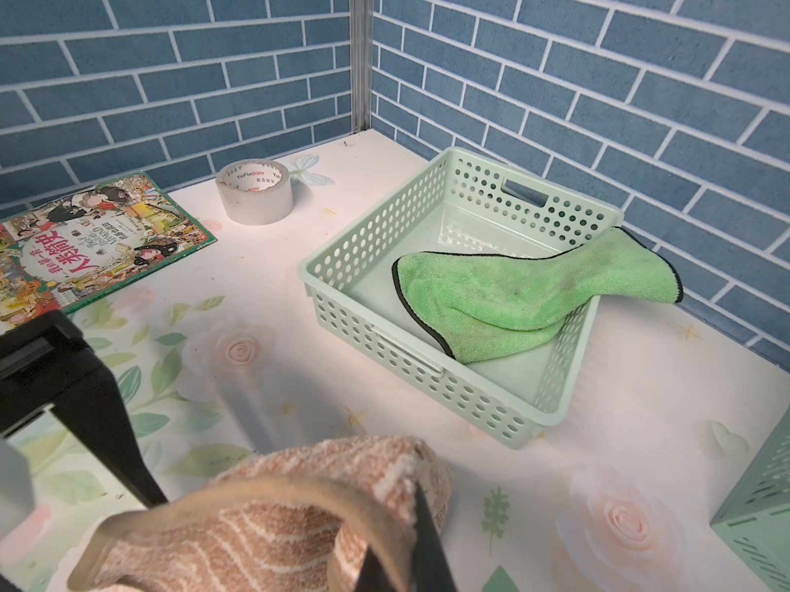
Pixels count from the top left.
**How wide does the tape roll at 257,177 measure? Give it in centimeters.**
9

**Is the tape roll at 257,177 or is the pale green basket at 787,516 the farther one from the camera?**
tape roll

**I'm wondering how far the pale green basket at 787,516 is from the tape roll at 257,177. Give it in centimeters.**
64

